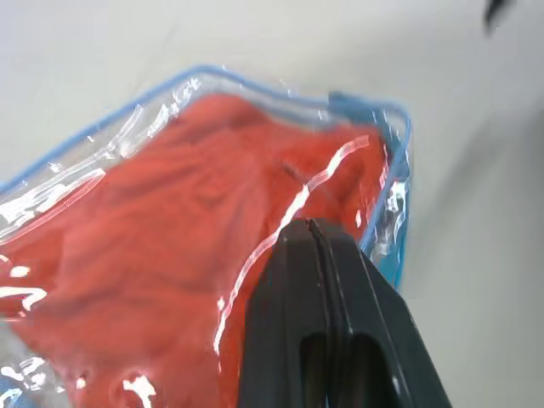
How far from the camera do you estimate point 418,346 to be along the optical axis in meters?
0.058

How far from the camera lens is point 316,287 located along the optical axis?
63mm

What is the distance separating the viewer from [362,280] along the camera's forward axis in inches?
2.56

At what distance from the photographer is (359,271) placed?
0.067 m

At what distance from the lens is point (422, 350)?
2.25 inches

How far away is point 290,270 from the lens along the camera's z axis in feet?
0.215

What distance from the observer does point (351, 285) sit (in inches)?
2.49

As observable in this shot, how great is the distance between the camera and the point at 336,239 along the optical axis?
7.4 centimetres

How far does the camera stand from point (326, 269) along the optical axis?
6.6 cm
